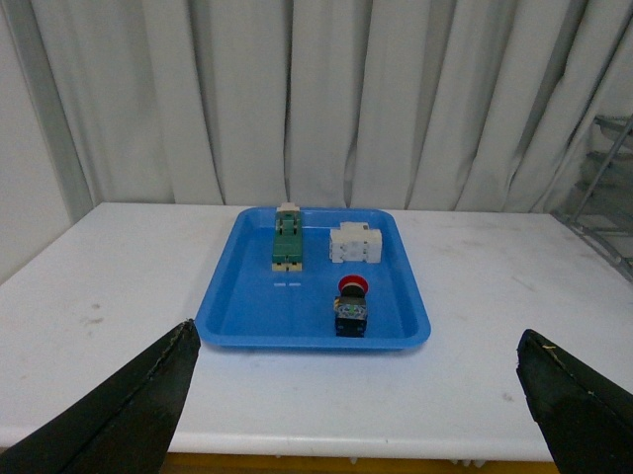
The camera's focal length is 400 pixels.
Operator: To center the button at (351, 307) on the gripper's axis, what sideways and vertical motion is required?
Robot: To line the gripper up with the button at (351, 307) in its own frame, it should move 1.3 inches to the right and 8.9 inches down.
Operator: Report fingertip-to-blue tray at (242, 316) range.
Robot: The separation between the fingertips and the blue tray at (242, 316) measures 16.1 inches.
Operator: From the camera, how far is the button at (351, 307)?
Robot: The distance from the camera to the button at (351, 307) comes out to 18.1 inches.
